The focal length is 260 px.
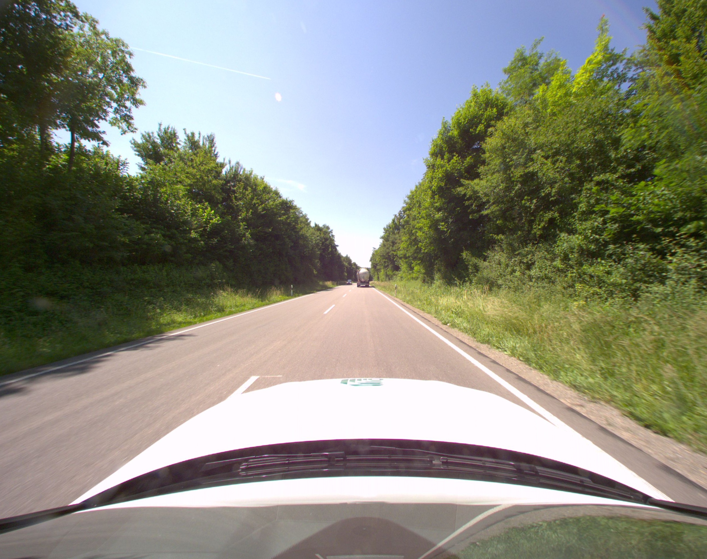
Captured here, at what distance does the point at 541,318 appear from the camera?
654 centimetres

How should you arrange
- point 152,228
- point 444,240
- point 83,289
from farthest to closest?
point 444,240
point 152,228
point 83,289

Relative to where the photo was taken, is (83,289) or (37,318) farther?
(83,289)

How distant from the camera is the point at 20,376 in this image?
172 inches

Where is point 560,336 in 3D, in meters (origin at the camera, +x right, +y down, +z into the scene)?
(4.18, 1.20, 5.48)

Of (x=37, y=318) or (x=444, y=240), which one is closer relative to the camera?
(x=37, y=318)

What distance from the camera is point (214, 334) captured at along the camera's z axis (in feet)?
25.2

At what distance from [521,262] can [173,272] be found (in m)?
19.3

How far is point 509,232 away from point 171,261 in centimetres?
2070

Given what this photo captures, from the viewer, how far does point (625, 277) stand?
752cm

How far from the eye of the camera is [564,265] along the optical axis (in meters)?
9.28

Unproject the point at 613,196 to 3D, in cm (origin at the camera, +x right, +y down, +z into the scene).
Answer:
(771, -241, 801)

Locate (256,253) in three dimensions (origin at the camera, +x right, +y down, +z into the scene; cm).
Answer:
(-1081, -258, 2803)

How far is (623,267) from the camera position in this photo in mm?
7328

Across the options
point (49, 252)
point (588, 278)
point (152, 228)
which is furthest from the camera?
point (152, 228)

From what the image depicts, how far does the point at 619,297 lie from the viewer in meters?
7.17

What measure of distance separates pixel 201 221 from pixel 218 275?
208 inches

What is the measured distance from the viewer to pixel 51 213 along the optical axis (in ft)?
36.0

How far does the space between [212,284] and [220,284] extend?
1579 mm

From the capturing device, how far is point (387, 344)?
20.4 feet

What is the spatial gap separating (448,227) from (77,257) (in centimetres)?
1943

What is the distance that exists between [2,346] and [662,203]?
1722 centimetres

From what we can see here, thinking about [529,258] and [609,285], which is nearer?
[609,285]
